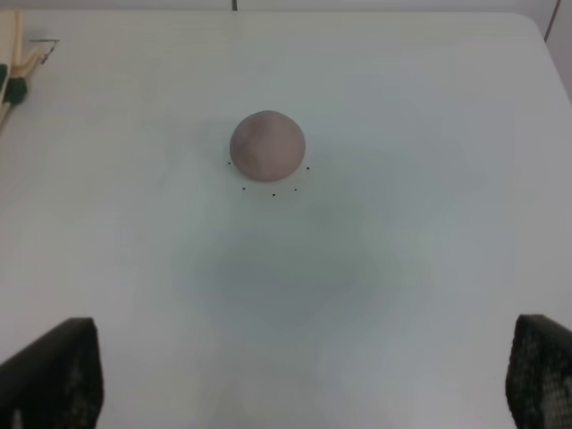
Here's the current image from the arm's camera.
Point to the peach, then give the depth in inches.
[266, 146], 18.7 inches
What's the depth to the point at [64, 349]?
3.9 inches.
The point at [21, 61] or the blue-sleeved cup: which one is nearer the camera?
Blue-sleeved cup not visible.
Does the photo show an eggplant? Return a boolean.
False
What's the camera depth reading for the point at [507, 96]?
22.7 inches.
